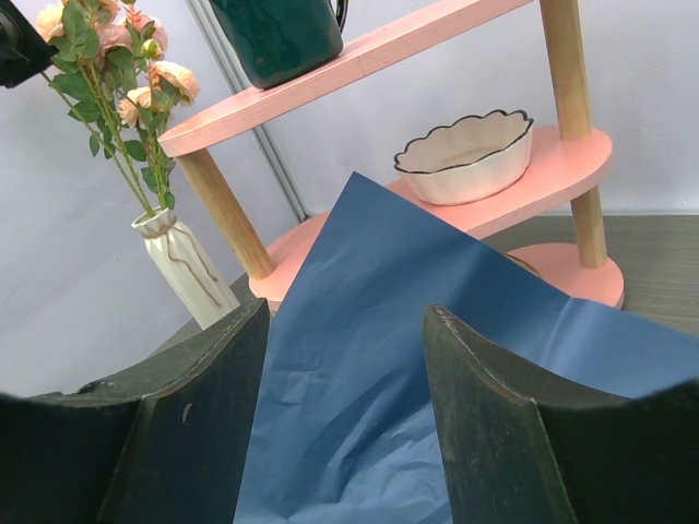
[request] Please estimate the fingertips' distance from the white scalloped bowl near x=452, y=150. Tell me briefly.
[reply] The distance separating the white scalloped bowl near x=452, y=150 from the fingertips is 39.3 centimetres.
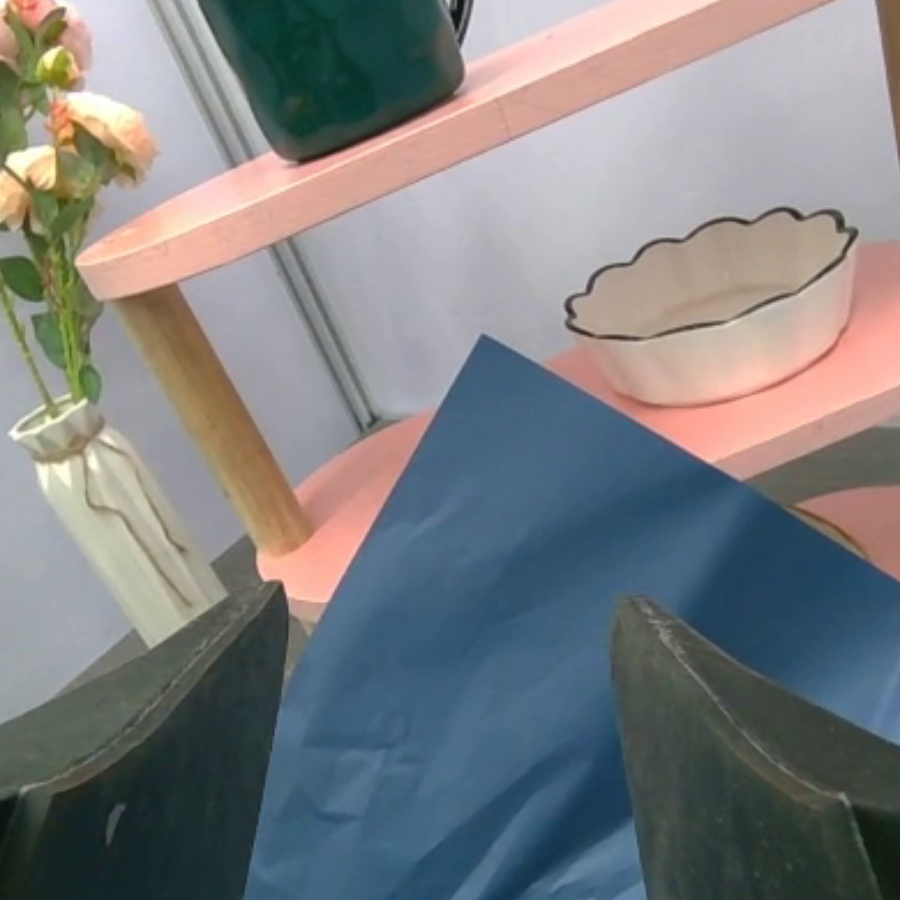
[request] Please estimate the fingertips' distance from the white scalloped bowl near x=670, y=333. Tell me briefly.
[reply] The distance separating the white scalloped bowl near x=670, y=333 from the fingertips is 27.2 centimetres.
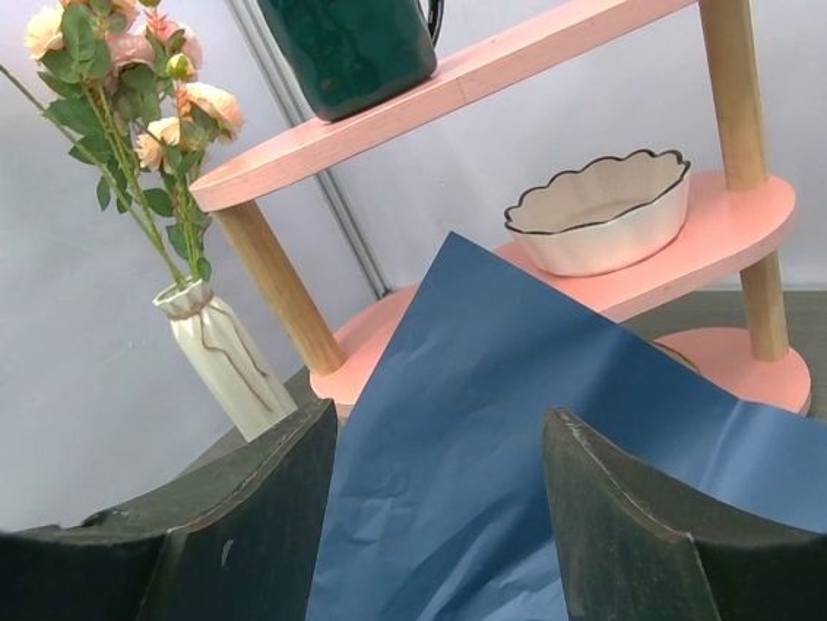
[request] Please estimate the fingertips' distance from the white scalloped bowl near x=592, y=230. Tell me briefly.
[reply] The distance separating the white scalloped bowl near x=592, y=230 from the fingertips is 27.1 centimetres.
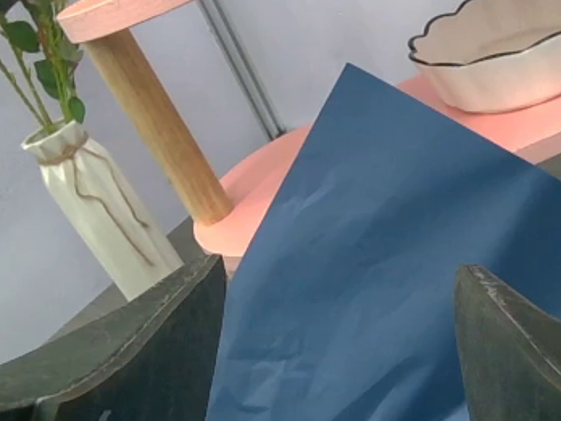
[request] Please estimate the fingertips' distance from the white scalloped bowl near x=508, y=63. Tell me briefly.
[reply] The distance separating the white scalloped bowl near x=508, y=63 from the fingertips is 26.9 centimetres.
